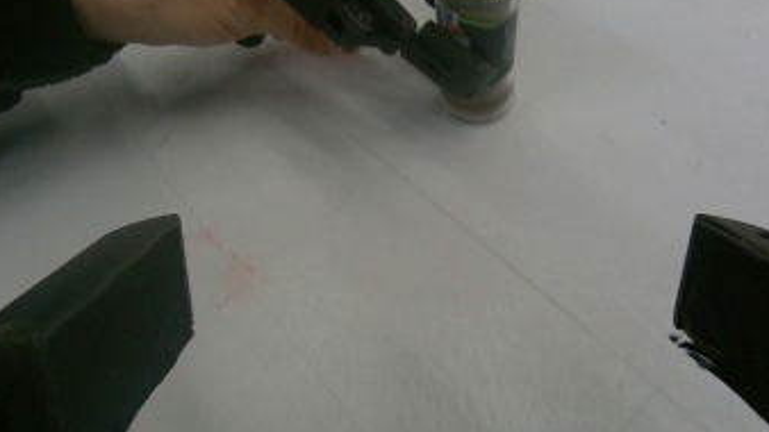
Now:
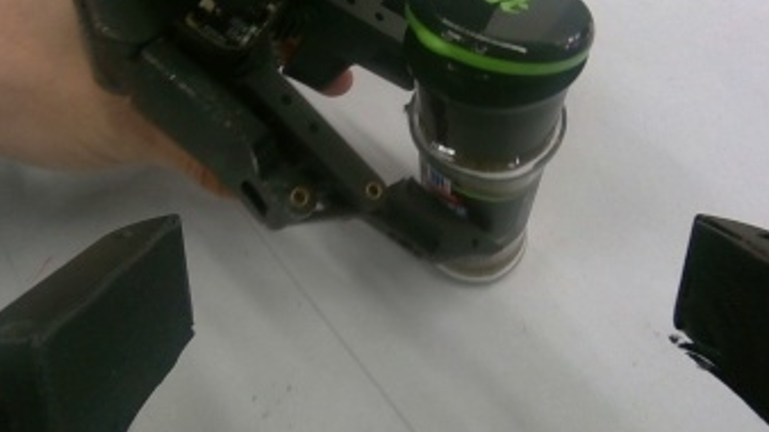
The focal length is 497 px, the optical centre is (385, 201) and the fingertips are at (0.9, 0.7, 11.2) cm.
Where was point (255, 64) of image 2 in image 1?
out of view
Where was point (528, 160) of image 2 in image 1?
out of view
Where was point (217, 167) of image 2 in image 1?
[309, 11]
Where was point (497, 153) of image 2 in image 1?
out of view
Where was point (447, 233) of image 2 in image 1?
[456, 57]
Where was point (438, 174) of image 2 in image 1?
[449, 11]
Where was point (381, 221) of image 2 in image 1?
[414, 46]
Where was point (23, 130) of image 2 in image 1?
[176, 10]
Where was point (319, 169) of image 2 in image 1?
[374, 6]
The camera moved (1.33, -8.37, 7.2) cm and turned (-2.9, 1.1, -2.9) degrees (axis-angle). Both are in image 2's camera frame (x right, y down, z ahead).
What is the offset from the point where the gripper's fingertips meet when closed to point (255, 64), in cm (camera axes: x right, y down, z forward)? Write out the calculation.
In image 1: out of view, so can't triangulate
Depth ≈ 12.3 cm
Right of the camera = (x - centre x) * depth / focal length = (255 - 385) * 12.3 / 497 = -3.2 cm
Down from the camera = (y - centre y) * depth / focal length = (64 - 201) * 12.3 / 497 = -3.4 cm
Offset = (right, down, depth) - fingertips = (-3.2, -3.4, 12.3) - (0.9, 0.7, 11.2) = (-4.1, -4.1, 1.1) cm
Between the fingers? no
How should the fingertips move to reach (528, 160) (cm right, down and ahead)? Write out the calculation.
In image 1: out of view, so can't triangulate
Depth ≈ 12.5 cm
Right of the camera = (x - centre x) * depth / focal length = (528 - 385) * 12.5 / 497 = 3.6 cm
Down from the camera = (y - centre y) * depth / focal length = (160 - 201) * 12.5 / 497 = -1.0 cm
Offset = (right, down, depth) - fingertips = (3.6, -1.0, 12.5) - (0.9, 0.7, 11.2) = (2.7, -1.7, 1.3) cm
Between the fingers? no
